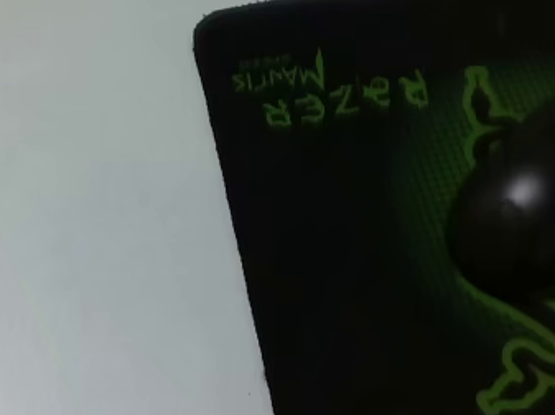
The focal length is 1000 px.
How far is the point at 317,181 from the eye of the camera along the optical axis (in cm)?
40.6

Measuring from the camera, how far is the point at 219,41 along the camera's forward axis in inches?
17.33

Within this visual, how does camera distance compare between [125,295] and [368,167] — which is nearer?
[125,295]

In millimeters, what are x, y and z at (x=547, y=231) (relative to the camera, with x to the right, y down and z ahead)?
(95, 8, 364)

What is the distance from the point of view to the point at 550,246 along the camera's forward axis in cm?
36.6

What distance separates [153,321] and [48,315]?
4.0cm

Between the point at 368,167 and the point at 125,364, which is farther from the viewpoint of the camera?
the point at 368,167

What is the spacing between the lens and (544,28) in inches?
17.72

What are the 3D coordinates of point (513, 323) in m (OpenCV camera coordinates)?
(0.086, 0.043, 0.379)

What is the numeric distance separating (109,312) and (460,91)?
17.5 centimetres

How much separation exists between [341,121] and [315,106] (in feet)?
0.043

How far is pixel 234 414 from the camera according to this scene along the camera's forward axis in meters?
0.360

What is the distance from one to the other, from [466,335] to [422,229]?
0.045 meters

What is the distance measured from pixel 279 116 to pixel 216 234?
0.061 meters

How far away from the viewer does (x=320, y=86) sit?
42.9 centimetres

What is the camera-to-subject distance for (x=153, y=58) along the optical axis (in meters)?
0.436

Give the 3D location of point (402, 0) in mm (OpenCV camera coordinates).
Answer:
(56, -94, 455)

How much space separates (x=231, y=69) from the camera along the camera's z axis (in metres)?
0.433

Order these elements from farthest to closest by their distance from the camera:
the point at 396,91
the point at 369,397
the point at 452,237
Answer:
the point at 396,91 > the point at 452,237 > the point at 369,397

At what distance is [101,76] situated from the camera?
1.413ft

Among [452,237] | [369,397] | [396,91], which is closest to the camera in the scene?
[369,397]

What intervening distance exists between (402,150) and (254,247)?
0.076 meters

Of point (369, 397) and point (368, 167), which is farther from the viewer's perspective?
point (368, 167)
